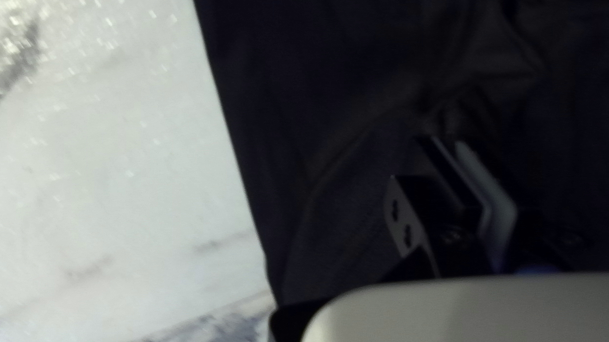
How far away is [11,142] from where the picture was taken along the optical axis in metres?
0.229

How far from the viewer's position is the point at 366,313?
7.6 cm

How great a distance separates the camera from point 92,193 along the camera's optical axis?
244mm

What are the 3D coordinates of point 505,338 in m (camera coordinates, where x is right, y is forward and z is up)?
(0.026, 0.073, -0.022)

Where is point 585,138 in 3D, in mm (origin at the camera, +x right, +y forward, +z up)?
(117, 235, 14)

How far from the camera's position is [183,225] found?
0.838 ft

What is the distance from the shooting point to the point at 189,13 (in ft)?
0.695

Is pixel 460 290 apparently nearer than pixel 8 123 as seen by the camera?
Yes

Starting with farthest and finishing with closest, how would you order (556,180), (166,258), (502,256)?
1. (166,258)
2. (556,180)
3. (502,256)

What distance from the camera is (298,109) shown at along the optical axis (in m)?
0.230

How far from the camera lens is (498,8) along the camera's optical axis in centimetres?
21.3

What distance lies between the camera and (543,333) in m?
0.074

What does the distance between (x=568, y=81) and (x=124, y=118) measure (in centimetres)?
18.9

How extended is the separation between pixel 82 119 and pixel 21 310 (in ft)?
0.406

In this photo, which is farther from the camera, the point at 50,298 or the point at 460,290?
the point at 50,298

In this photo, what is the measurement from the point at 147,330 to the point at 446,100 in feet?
0.651

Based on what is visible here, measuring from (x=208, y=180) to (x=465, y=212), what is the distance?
0.490 feet

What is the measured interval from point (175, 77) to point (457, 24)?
12.0 centimetres

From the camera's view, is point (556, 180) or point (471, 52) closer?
point (471, 52)

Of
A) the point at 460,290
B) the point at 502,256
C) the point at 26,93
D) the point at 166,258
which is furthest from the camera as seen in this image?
the point at 166,258

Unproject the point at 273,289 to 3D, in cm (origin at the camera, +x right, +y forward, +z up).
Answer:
(-1.7, 27.2, -6.2)

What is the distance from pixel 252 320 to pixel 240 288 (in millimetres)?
23

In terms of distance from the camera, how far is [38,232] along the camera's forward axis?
250 millimetres
